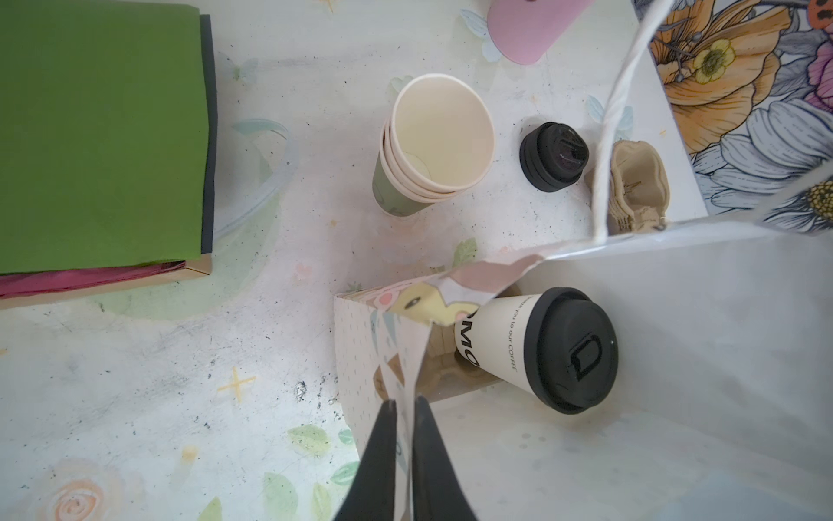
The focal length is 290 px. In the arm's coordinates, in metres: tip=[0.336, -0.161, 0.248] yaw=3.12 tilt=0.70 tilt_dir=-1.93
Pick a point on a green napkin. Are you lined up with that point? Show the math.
Green napkin: pixel (105, 114)
Where the gripper would land if it went straight down: (403, 419)
Offset right in the image ≈ -0.199 m
Offset up in the image ≈ 0.176 m
Image right, in the arm's axes = (cos(yaw), sin(yaw)) = (cos(3.12), sin(3.12)) = (-1.000, 0.022)
Image up, in the arm's axes = (-sin(yaw), cos(yaw)) = (-0.022, -1.000)
Move = offset right × image right + offset up × image up = -0.199 × (-1.000, 0.022) + 0.176 × (-0.022, -1.000) = (0.195, -0.180) m
Target = tip + move = (0.336, -0.161) + (0.195, -0.180) = (0.531, -0.341) m
Length of the move = √(0.195² + (-0.180)²) = 0.265 m
Lined up (within 0.02 m)? 0.265 ≥ 0.02, so no
